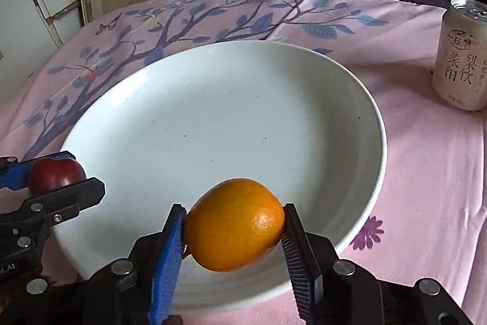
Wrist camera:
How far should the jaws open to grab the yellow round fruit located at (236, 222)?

About 37 millimetres, judging by the image.

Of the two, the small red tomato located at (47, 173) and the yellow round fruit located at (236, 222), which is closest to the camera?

The yellow round fruit is closer.

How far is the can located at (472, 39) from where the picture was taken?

166 millimetres or so.

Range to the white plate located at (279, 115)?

It's 246 millimetres away.

